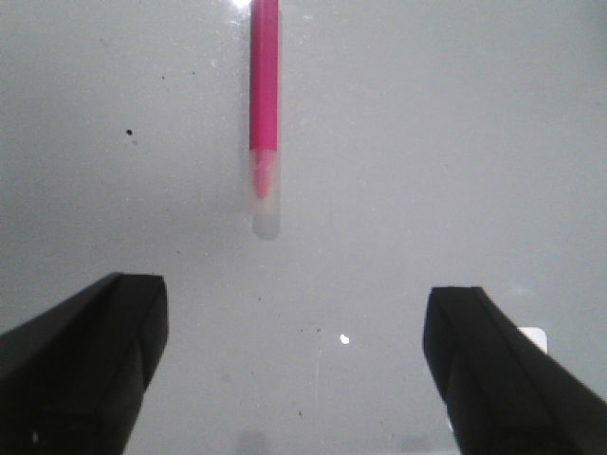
[request] Report the depth difference of the spot at (406, 35) with respect to the spot at (45, 316). A rough figure will do. Don't use digits.
[reply] one hundred eighty-two millimetres
[request] Depth to the spot at (227, 119), please. A rough figure will do. Don't use digits.
[reply] two hundred sixty-two millimetres
[request] Less than 500 millimetres between the lens and the spot at (534, 299)? Return a boolean.
[reply] true
[request] What is the distance between the camera and the spot at (410, 227)? A rough figure will do. Don't use digits.
[reply] two hundred fifty-seven millimetres
[request] what is distance of the spot at (231, 207) to the camera
A rough figure will do. Don't use digits.
[reply] two hundred fifty-seven millimetres
[request] Guess how far the spot at (470, 64) is from the lens. A rough figure will do. Don't use digits.
[reply] two hundred sixty-seven millimetres
[request] Compute the norm of the vector from the spot at (410, 227) to the spot at (406, 35). A rough figure will do. Don't use digits.
[reply] one hundred eleven millimetres
